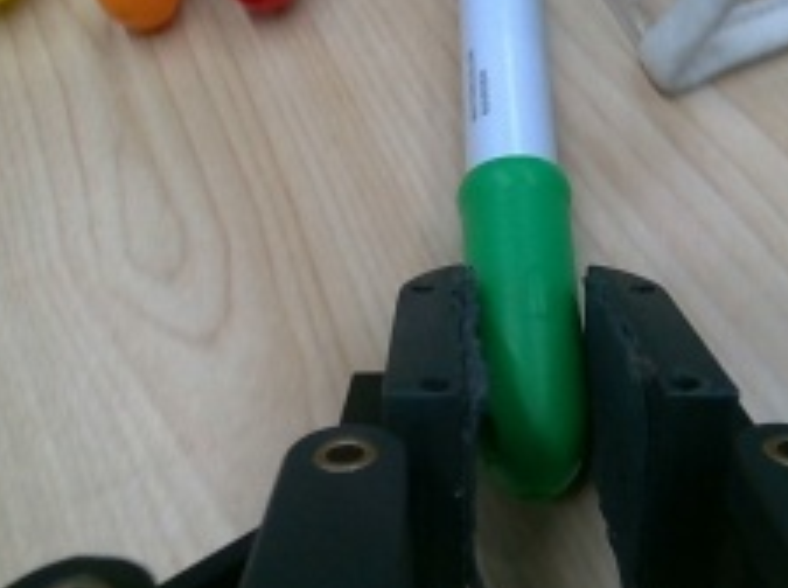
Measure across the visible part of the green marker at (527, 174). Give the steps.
Real span ≈ 1.3 cm
Opposite edges: (465, 180), (562, 171)
Span in the image = √((562 - 465)² + (180 - 171)²) = 97 px
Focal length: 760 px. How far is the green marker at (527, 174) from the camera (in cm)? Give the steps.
Depth = focal length × real span / span in the image = 760 × 1.3 / 97 = 10.2 cm
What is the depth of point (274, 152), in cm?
13.5
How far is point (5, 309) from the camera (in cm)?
12.1
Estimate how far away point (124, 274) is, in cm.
12.4
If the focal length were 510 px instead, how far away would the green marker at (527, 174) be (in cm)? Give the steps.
Depth = focal length × real span / span in the image = 510 × 1.3 / 97 = 6.8 cm
